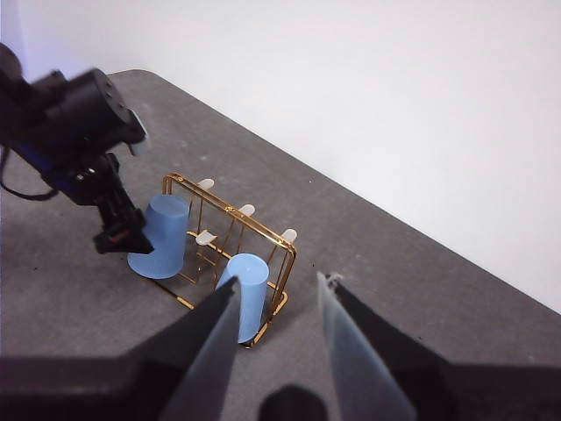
Query: Advance the TCP 25 centimetres along its approach direction: would it remain short of the pale blue ribbed cup located at x=166, y=215? Yes or no?
Result: yes
Query: How far must I translate sideways so my jaws align with the pale blue ribbed cup located at x=166, y=215?
Result: In the left-right direction, the pale blue ribbed cup located at x=166, y=215 is displaced from the claw by 15.6 centimetres to the left.
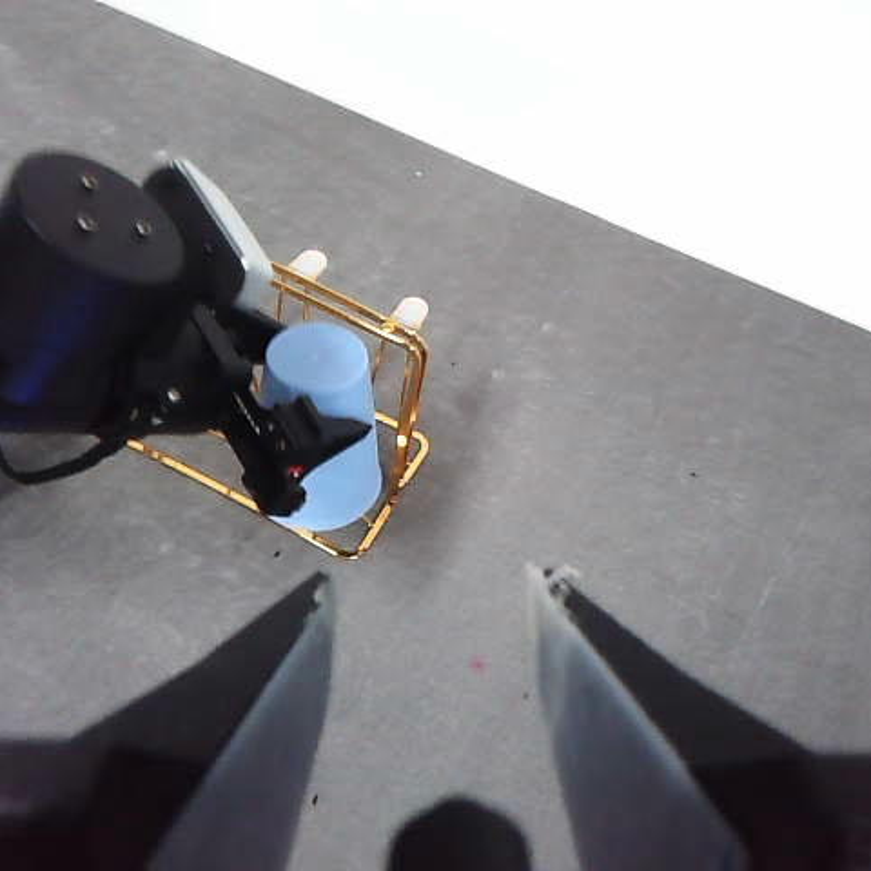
Query: Advance the TCP 10 centimetres along its approach direction: would it remain short of the cup located at x=318, y=362? Yes or no?
Result: yes
Query: How far must I translate sideways so my jaws align with the cup located at x=318, y=362?
Result: In the left-right direction, the cup located at x=318, y=362 is displaced from the claw by 6.1 centimetres to the left.
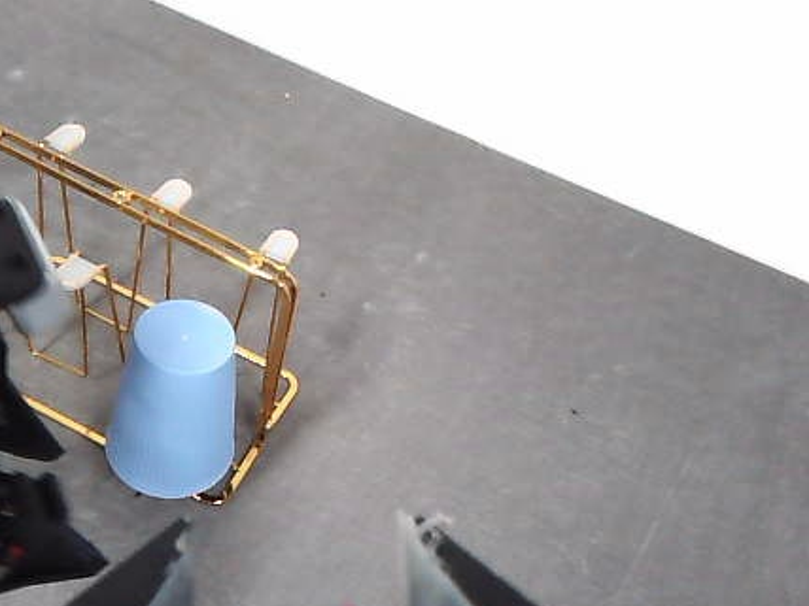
Query: Advance the TCP 44 centimetres along its approach direction: would it remain short of the pale blue ribbed cup? Yes or no?
Result: no
Query: How far must I translate sideways so my jaws align with the pale blue ribbed cup?
Result: In the left-right direction, the pale blue ribbed cup is displaced from the claw by 7.8 centimetres to the left.
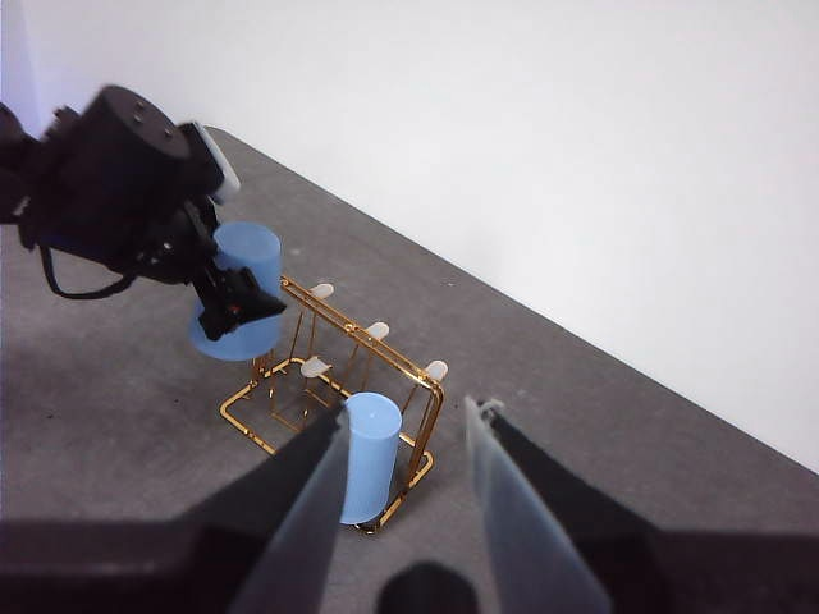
Query: Advance the TCP 70 centimetres along its approach direction: would it remain short of the pale blue ribbed cup located at x=374, y=415? Yes or no?
Result: no
Query: How far must I translate sideways so my jaws align with the pale blue ribbed cup located at x=374, y=415?
Result: In the left-right direction, the pale blue ribbed cup located at x=374, y=415 is displaced from the claw by 4.0 centimetres to the left.
